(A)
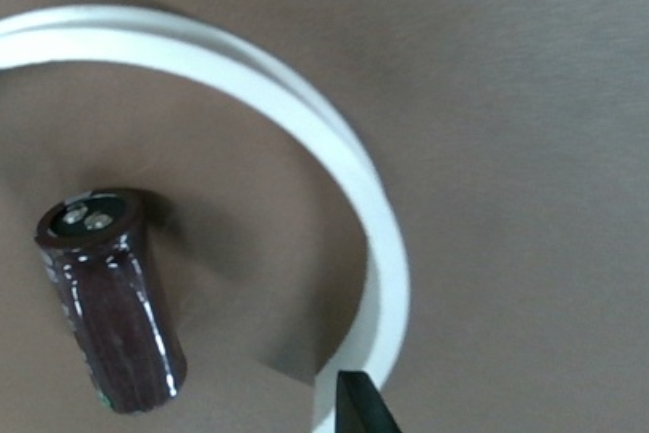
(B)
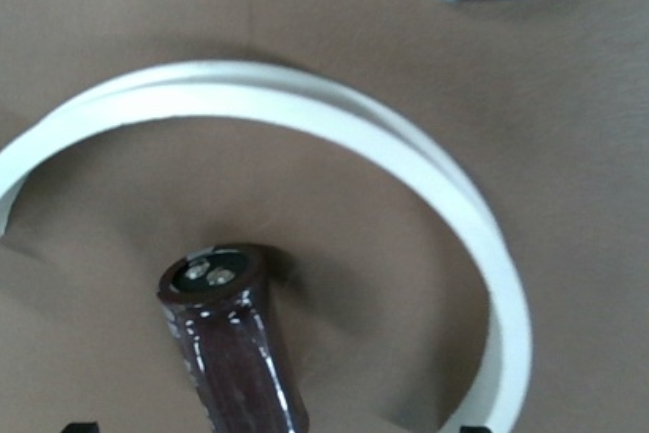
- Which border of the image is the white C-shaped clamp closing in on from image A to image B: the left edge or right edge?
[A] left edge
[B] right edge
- [B]
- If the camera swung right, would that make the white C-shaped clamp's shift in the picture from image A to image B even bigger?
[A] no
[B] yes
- [A]
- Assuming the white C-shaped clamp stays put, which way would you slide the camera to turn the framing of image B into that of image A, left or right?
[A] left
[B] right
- [B]
